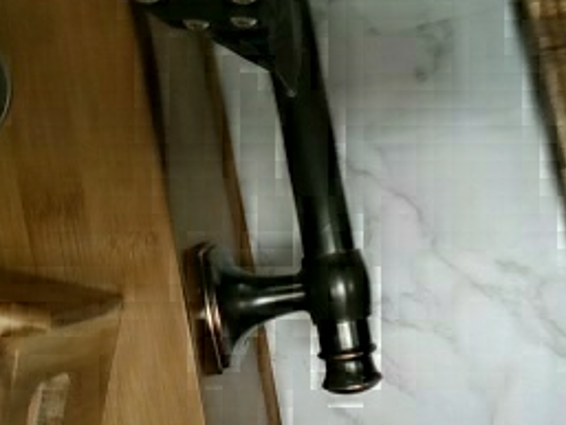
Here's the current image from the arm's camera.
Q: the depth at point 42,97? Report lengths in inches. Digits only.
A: 9.3
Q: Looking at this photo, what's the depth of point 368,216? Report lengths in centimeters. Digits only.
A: 34.7
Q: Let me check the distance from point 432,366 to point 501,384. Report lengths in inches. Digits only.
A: 1.4
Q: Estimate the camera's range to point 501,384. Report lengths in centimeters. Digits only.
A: 33.6
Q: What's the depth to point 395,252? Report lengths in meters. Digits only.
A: 0.345
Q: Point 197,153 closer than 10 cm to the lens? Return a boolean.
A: false
